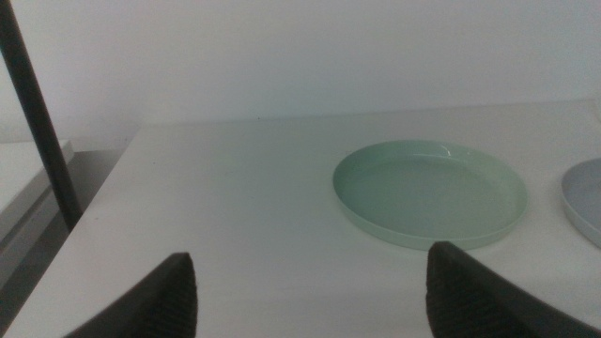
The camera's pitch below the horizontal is 29°.
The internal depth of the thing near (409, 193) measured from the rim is 15 mm.
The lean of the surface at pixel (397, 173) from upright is 89°.
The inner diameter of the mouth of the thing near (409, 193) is 177 mm.
